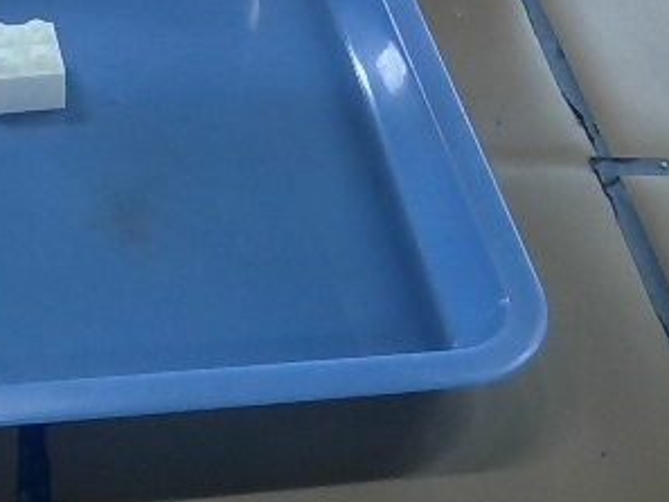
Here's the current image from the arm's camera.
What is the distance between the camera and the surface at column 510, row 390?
The surface at column 510, row 390 sits about 37.9 cm away.

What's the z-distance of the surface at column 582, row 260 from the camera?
Estimated at 42.7 cm.

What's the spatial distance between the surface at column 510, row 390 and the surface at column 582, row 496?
4.4 cm or so.

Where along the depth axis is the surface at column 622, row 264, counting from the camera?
Looks like 43.0 cm.

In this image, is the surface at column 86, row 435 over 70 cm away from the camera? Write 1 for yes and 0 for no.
0

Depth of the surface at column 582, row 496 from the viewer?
About 35.7 cm from the camera.

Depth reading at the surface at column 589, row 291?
Its depth is about 41.7 cm.

